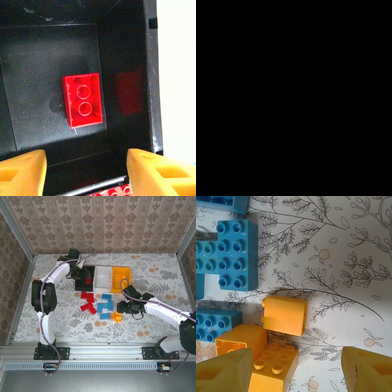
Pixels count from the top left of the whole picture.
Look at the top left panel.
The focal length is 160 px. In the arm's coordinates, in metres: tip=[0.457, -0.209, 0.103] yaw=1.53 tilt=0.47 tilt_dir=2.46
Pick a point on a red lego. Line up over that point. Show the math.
Red lego: pixel (81, 100)
Going straight down, the gripper lands at: (65, 126)
Gap right in the image ≈ 0.014 m
Gap up in the image ≈ 0.028 m
Image right, in the arm's axes = (cos(yaw), sin(yaw)) = (cos(1.53), sin(1.53)) = (0.041, 0.999)
Image up, in the arm's axes = (-sin(yaw), cos(yaw)) = (-0.999, 0.041)
Move = gap right × image right + gap up × image up = 0.014 × (0.041, 0.999) + 0.028 × (-0.999, 0.041) = (-0.027, 0.015) m
Target = tip + move = (0.457, -0.209) + (-0.027, 0.015) = (0.430, -0.194) m
Distance to move = √((-0.027)² + 0.015²) = 0.031 m
Lined up before the move (within 0.02 m)? 0.031 ≥ 0.02, so no
